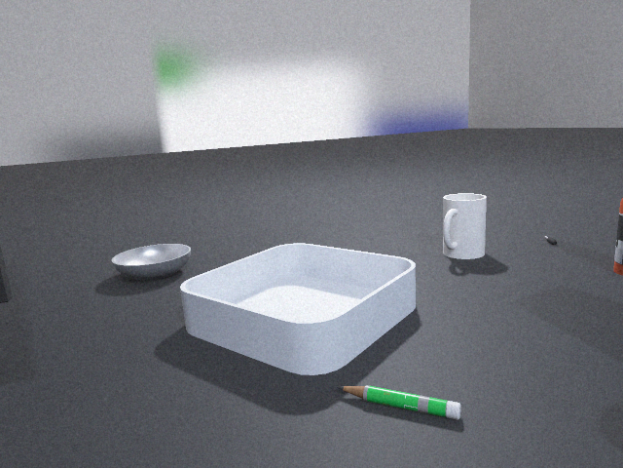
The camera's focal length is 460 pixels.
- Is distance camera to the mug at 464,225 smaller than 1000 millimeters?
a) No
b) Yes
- b) Yes
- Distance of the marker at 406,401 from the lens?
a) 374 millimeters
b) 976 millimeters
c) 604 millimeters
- a) 374 millimeters
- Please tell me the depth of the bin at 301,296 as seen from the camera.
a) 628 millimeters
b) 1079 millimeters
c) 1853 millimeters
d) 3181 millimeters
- a) 628 millimeters
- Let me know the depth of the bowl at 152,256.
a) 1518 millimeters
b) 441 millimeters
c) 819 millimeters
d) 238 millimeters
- c) 819 millimeters
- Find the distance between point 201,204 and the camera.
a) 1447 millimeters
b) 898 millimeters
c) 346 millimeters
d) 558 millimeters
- a) 1447 millimeters
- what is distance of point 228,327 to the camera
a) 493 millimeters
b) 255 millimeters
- a) 493 millimeters
